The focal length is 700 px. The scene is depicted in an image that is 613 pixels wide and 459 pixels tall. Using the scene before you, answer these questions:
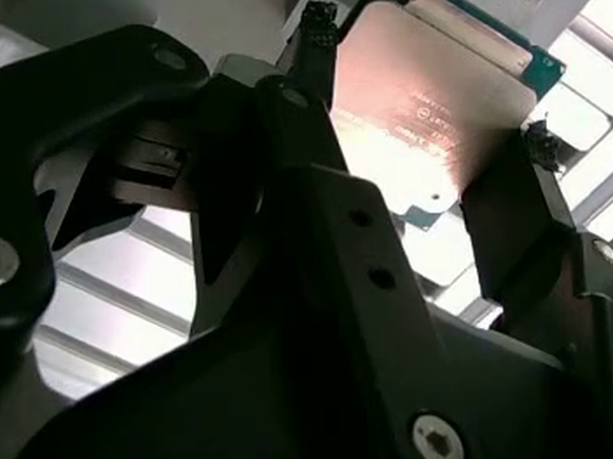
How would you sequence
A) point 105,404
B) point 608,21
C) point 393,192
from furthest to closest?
1. point 608,21
2. point 393,192
3. point 105,404

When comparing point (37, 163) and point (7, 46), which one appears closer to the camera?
point (37, 163)

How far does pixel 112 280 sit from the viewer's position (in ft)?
0.975

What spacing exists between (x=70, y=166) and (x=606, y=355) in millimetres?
73

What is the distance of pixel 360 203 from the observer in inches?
3.49

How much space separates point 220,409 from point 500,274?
79 mm

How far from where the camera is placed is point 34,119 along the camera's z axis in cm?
8.5

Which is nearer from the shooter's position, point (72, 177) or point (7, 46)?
point (72, 177)

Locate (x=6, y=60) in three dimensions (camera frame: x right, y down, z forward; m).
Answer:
(-0.081, -0.046, 0.190)

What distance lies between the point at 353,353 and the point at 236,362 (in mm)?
12

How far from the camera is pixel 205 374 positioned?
0.070 m

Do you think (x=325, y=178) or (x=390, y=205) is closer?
(x=325, y=178)

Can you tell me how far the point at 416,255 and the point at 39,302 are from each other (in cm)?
21.6

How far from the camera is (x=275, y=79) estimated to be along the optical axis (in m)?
0.112

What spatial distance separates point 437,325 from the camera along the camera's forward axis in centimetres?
8.6

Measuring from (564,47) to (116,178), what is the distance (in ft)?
0.538

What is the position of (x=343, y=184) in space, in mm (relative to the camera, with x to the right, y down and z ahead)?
(5, -6, 91)

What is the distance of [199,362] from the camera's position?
7.2cm

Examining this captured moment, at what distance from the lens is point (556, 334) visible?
0.103 meters

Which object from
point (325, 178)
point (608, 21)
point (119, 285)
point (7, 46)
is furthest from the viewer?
point (119, 285)

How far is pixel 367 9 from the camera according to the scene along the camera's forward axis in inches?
5.04

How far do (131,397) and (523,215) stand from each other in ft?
0.292

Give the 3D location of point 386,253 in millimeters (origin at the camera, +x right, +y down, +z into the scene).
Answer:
(10, 3, 83)
